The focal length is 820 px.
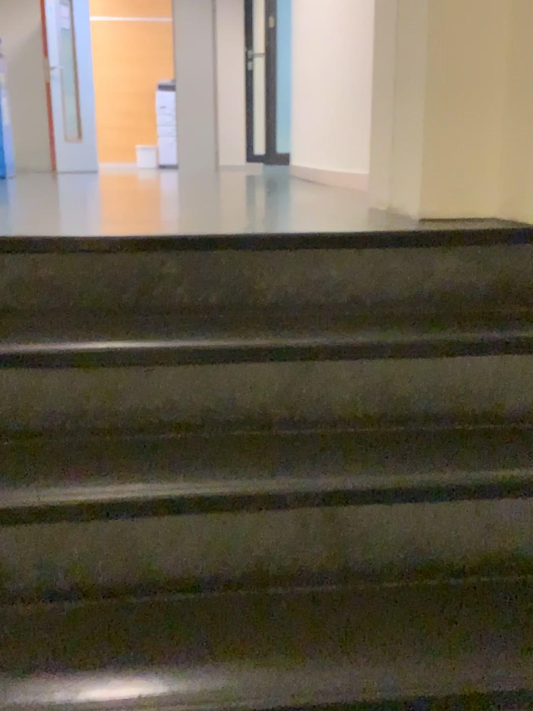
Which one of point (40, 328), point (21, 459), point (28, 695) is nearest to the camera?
point (28, 695)

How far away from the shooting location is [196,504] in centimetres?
122

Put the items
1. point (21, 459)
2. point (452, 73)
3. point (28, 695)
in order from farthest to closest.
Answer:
point (452, 73) > point (21, 459) > point (28, 695)

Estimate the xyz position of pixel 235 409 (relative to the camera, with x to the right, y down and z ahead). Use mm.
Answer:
(-56, 96, 1466)

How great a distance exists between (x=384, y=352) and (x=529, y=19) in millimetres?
821

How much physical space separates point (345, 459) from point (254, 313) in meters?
0.39

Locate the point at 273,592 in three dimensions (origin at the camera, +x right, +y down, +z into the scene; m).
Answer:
(0.01, 0.36, 1.24)

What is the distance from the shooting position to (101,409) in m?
1.44

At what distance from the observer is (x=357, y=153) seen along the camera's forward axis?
395cm

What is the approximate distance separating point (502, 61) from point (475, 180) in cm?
26

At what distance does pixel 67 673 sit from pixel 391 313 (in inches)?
37.8

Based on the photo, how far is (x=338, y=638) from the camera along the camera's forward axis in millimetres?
1158

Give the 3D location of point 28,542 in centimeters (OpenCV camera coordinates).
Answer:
(-35, 28, 120)

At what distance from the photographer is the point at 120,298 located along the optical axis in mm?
1652

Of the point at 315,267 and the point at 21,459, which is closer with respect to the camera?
the point at 21,459

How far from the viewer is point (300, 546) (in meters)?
1.25

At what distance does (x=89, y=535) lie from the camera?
1.21 m

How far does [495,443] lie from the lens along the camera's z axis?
1.47 meters

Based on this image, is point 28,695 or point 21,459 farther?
point 21,459

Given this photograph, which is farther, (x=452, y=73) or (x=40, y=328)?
(x=452, y=73)

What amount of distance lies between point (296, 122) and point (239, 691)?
3.53 m

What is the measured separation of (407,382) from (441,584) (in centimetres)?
38

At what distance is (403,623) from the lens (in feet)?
3.92
